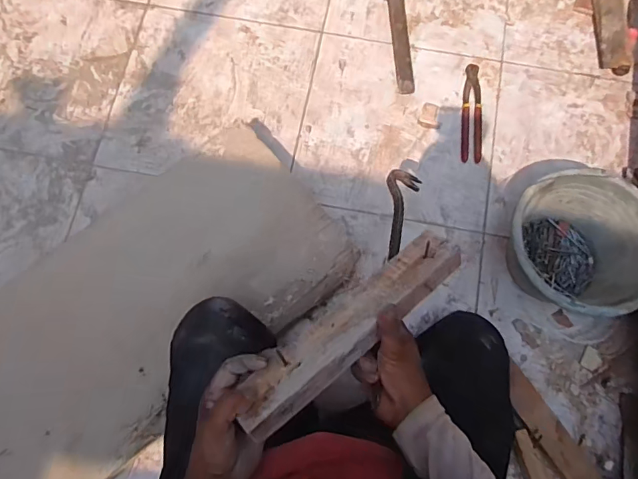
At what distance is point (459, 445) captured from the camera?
49.8cm

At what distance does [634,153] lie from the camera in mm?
937

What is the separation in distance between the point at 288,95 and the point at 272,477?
74.1 cm

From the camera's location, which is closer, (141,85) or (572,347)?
(572,347)

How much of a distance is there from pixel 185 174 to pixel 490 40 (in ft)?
2.36

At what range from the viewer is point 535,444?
78.7 centimetres

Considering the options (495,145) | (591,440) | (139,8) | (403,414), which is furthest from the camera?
(139,8)

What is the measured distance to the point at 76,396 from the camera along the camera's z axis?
0.77m

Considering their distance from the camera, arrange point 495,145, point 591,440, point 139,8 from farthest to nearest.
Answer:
point 139,8
point 495,145
point 591,440

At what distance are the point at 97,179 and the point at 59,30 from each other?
1.210ft

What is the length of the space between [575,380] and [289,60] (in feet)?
2.78

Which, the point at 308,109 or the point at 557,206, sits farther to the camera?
the point at 308,109

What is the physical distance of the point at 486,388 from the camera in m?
0.68

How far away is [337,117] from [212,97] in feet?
0.87

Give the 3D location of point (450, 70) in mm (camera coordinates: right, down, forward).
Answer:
(285, -365, 1013)

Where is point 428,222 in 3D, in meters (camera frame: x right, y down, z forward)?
(0.217, -0.034, 0.924)

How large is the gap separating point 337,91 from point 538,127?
1.401 feet

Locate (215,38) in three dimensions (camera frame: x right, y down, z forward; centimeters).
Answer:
(-22.4, -43.7, 103.9)

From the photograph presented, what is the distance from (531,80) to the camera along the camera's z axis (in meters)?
1.00

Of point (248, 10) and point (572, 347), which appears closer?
point (572, 347)

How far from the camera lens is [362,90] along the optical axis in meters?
1.00

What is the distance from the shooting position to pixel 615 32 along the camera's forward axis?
972 mm

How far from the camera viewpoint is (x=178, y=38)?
1041 millimetres
